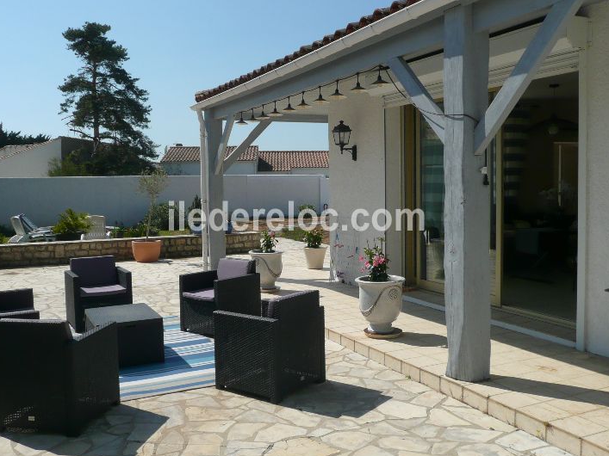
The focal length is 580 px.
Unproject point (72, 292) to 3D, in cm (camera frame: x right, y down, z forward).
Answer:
(-266, 74, 670)

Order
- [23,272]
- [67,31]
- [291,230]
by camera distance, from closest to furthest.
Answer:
[23,272] < [291,230] < [67,31]

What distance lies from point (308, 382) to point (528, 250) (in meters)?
5.66

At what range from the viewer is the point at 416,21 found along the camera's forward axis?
4.79m

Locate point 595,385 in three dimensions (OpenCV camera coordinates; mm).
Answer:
(2143, 1156, 4353)

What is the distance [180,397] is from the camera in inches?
183

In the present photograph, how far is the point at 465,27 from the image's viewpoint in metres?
4.31

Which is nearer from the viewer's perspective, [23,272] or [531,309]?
[531,309]

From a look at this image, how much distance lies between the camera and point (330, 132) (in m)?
9.36

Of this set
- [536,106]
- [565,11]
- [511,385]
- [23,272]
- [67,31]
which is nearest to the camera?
[565,11]

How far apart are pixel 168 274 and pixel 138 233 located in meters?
4.80

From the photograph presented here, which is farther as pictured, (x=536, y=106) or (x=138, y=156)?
(x=138, y=156)

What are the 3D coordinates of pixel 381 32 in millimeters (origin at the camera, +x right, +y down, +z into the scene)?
(671, -1718, 5091)

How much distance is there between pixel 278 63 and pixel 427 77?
1846 millimetres

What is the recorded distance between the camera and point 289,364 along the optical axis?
454 centimetres

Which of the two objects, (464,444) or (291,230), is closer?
(464,444)

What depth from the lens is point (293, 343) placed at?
457 cm

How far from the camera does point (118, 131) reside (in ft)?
108

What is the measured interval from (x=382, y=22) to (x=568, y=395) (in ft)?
10.8

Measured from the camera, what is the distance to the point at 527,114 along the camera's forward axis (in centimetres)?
957

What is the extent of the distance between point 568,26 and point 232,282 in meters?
3.84

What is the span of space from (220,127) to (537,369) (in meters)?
7.03

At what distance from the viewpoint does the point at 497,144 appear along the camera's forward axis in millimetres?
6799
